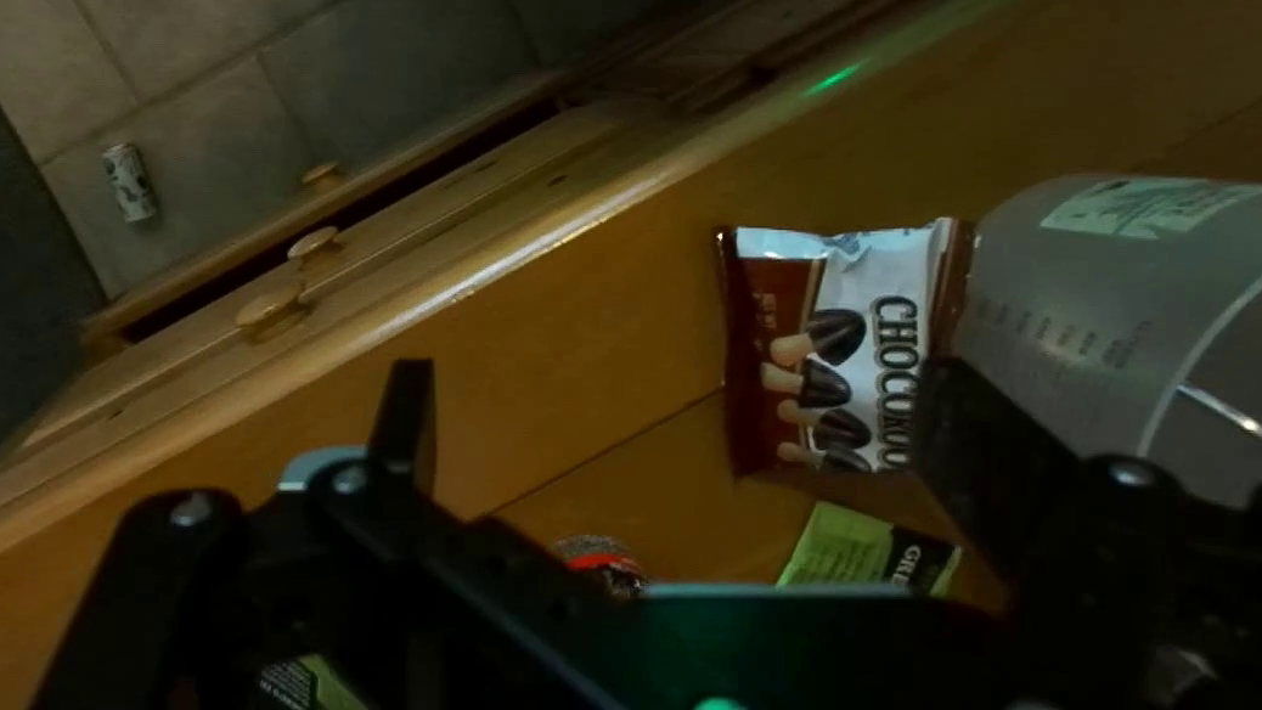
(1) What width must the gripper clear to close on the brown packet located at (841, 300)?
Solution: 7.1 cm.
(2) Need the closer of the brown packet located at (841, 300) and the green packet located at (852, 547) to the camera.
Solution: The brown packet.
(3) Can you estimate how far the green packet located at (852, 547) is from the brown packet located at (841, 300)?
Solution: 11.9 cm.
